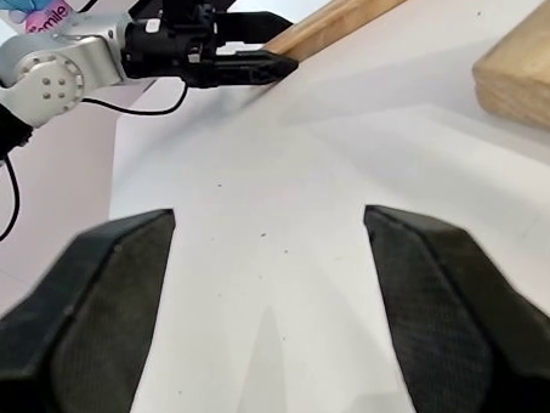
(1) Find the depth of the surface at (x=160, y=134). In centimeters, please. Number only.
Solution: 45.5
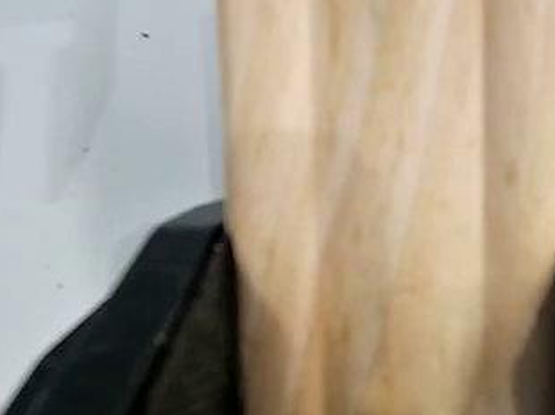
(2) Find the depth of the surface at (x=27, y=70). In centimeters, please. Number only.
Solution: 21.3
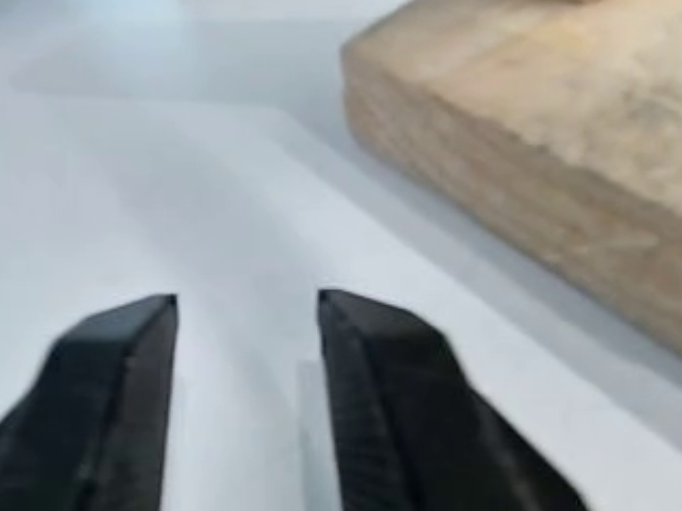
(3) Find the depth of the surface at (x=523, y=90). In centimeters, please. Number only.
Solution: 10.9
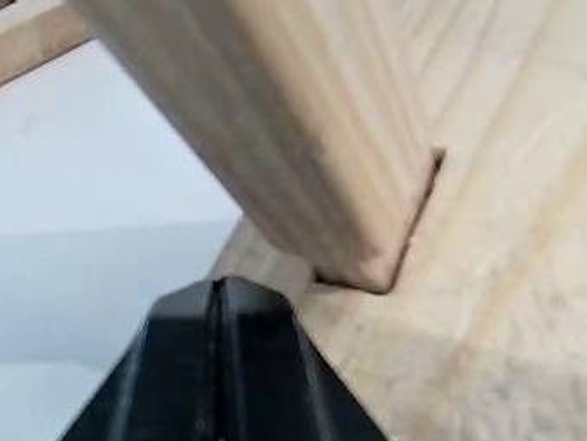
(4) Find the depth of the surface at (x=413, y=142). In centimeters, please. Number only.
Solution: 9.9
